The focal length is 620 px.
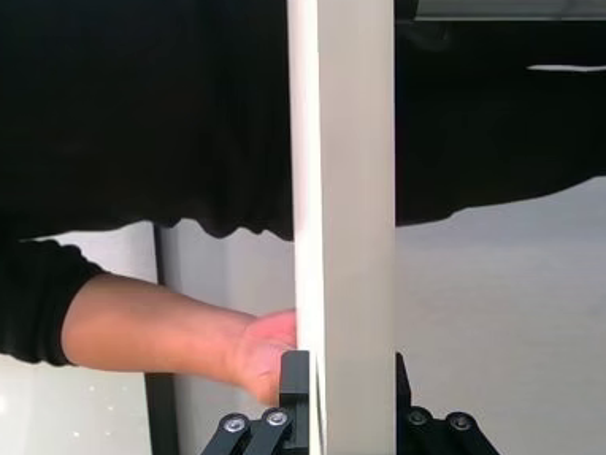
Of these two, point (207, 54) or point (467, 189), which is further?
point (467, 189)

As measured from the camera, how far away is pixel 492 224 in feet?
4.216

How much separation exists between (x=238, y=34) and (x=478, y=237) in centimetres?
85.2

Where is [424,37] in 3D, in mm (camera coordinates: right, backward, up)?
(119, -608, 187)

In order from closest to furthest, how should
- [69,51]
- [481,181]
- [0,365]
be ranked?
[69,51]
[481,181]
[0,365]

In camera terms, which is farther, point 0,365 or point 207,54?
point 0,365

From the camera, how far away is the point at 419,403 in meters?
1.312

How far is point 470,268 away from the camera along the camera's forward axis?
1.291m

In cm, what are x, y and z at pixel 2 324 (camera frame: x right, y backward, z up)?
(-28.2, -58.2, -9.1)

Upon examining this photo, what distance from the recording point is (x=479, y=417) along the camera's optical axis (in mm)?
1336

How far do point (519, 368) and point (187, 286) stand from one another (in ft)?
2.361

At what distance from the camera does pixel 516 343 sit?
4.342ft

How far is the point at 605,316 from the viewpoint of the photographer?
1.343 m

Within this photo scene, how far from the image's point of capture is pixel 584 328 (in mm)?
1340

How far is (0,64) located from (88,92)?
71mm

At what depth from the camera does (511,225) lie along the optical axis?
50.78 inches

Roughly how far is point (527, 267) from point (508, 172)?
0.685 m

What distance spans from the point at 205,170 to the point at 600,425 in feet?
3.865

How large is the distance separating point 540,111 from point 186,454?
953mm

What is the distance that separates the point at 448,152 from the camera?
0.657 meters

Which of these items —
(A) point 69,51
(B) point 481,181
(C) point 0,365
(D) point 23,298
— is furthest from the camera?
(C) point 0,365

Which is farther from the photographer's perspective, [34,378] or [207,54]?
[34,378]

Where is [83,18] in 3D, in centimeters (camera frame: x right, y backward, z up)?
(-18.6, -52.0, 17.8)
